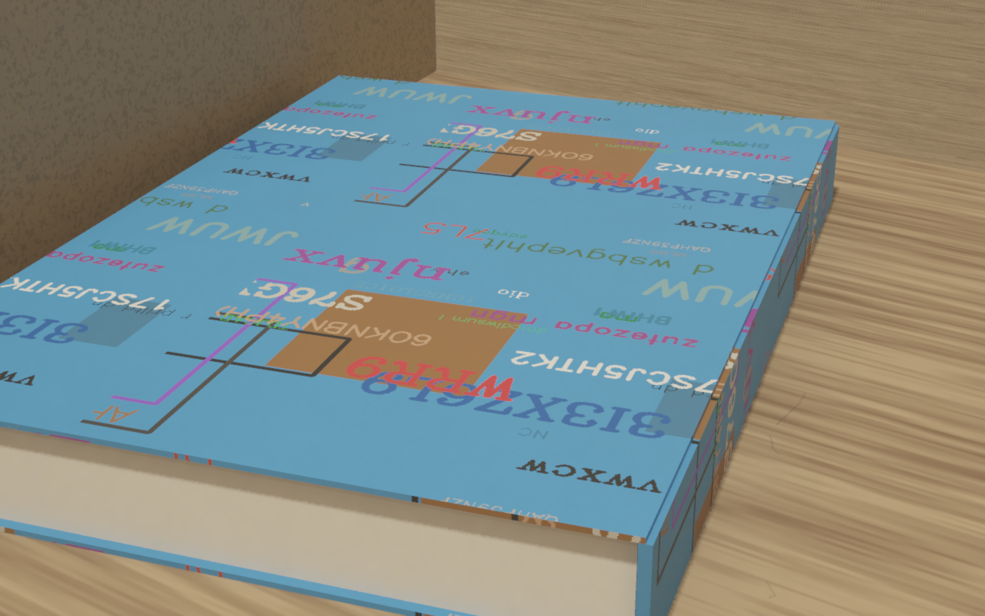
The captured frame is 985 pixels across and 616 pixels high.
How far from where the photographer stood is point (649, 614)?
0.658 feet

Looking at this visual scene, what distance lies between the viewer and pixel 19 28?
0.976ft

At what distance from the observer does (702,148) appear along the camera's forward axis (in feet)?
1.13

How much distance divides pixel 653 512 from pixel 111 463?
0.271ft

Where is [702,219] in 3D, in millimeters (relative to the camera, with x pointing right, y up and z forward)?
(43, 18, 302)

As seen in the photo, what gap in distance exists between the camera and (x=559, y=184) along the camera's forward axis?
1.057 feet

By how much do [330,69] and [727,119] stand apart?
0.386 feet

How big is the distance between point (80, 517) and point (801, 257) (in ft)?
0.54

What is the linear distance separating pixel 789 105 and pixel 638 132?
2.31 meters

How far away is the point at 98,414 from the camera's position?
228 mm

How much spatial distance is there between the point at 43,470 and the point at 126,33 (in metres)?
0.13

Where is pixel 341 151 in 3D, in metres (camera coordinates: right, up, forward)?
(-0.035, 0.036, 0.343)

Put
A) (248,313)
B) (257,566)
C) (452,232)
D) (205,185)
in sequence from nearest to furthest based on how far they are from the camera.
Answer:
1. (257,566)
2. (248,313)
3. (452,232)
4. (205,185)

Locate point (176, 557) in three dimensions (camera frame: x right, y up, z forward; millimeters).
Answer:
(-48, -38, 227)

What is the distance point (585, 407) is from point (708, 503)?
27mm

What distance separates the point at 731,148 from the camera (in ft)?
1.13

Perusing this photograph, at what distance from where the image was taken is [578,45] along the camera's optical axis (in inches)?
117.45

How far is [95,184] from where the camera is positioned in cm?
32.8

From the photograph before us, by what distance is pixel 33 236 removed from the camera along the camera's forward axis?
1.022 feet

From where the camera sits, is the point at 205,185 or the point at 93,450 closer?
the point at 93,450

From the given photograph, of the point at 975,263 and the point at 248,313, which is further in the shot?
the point at 975,263

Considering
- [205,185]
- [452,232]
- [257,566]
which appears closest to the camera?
[257,566]

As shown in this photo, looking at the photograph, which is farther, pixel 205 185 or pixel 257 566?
pixel 205 185
